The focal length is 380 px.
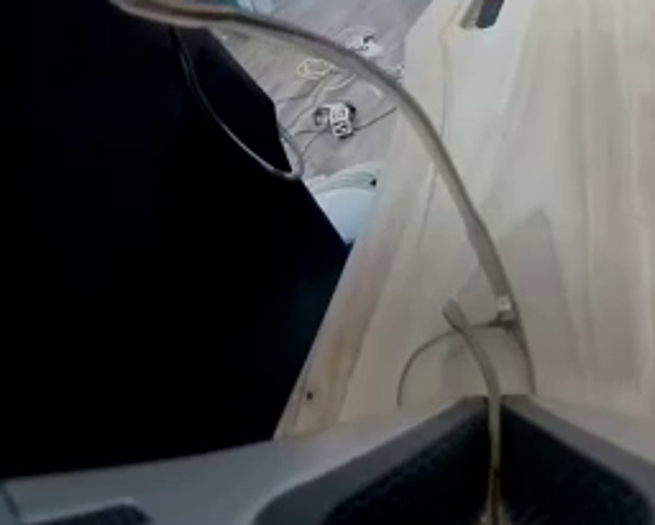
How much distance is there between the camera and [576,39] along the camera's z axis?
0.222 meters

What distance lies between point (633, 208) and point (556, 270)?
5.3 centimetres

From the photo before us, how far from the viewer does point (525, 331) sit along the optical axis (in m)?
0.139

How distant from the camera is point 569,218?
15.3 cm

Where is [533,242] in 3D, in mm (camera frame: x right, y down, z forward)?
(91, -7, 156)

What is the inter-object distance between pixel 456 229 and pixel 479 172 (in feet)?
0.128

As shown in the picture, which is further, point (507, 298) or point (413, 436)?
point (507, 298)

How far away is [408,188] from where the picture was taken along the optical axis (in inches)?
8.04

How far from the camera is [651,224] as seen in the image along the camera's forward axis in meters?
0.132

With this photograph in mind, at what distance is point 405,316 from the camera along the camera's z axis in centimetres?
16.7

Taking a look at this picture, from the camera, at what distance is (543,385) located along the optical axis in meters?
0.126

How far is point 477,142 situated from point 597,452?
0.180 meters

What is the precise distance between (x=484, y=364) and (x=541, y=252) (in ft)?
0.188

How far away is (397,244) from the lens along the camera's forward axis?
7.39 inches

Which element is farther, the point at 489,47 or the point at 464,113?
the point at 489,47

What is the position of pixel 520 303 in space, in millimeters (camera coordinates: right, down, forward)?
(77, 19, 145)

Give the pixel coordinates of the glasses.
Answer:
(497, 280)

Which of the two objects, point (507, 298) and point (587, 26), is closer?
point (507, 298)
